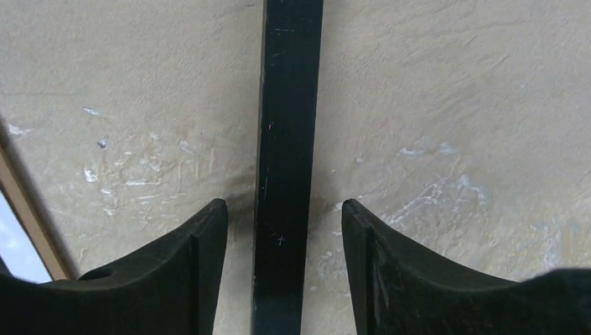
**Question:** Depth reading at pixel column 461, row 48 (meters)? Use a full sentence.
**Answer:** The camera sees pixel column 461, row 48 at a depth of 0.157 meters.

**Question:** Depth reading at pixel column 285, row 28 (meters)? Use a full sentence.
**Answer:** The camera sees pixel column 285, row 28 at a depth of 0.127 meters.

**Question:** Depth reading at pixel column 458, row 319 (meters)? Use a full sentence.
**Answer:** The camera sees pixel column 458, row 319 at a depth of 0.051 meters.

